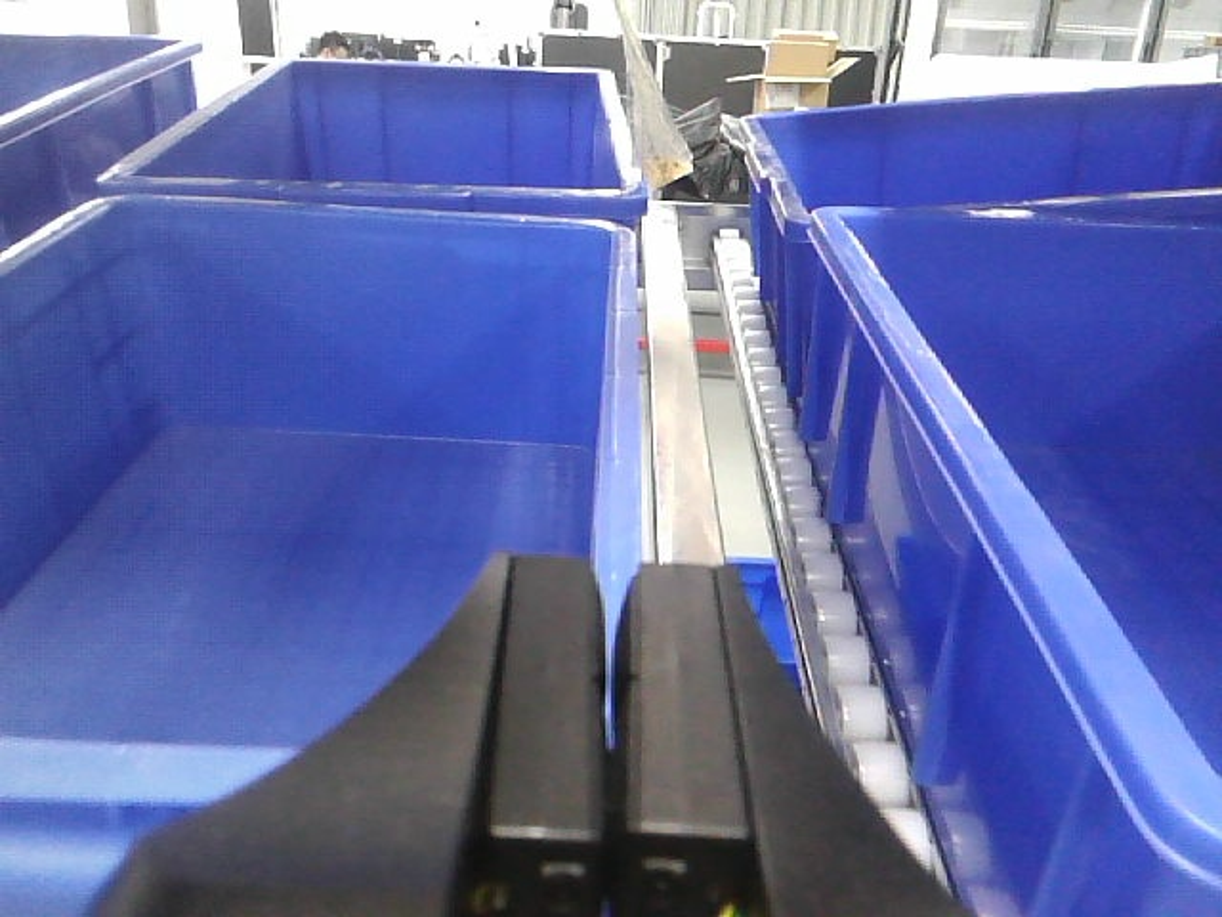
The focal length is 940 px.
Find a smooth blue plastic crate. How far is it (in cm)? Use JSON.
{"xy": [329, 132], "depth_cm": 102.5}
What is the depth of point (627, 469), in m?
0.338
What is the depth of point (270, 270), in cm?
58.9
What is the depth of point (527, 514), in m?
0.579
